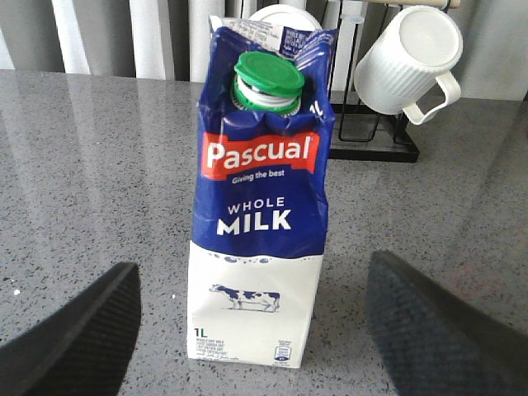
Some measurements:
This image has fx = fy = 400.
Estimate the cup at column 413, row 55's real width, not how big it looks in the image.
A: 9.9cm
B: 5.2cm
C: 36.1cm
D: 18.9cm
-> A: 9.9cm
